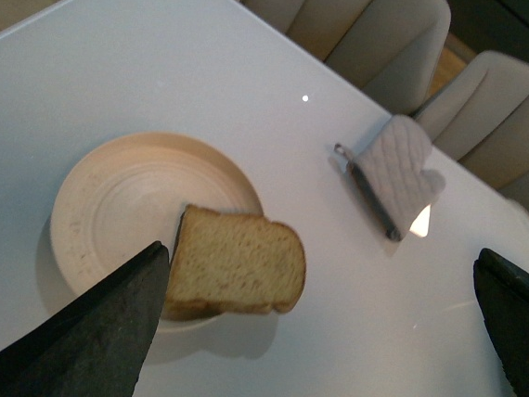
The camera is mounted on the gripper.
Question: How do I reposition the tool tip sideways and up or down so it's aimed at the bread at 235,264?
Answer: left: 6.0 centimeters and down: 19.6 centimeters

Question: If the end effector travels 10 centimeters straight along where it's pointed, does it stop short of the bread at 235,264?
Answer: yes

